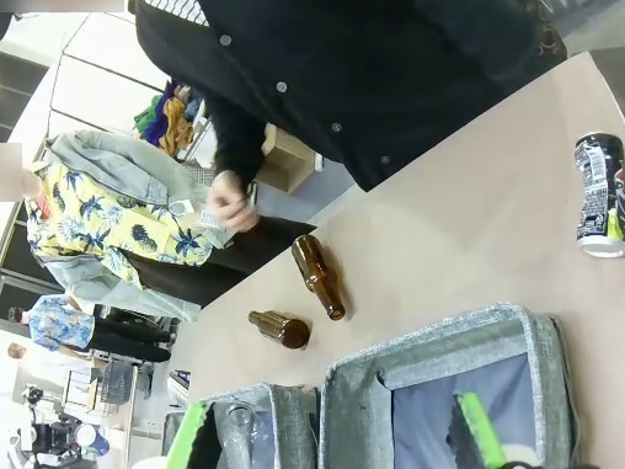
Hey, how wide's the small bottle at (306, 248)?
50 mm
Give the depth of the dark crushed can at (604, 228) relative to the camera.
323 mm
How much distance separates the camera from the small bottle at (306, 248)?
756 mm
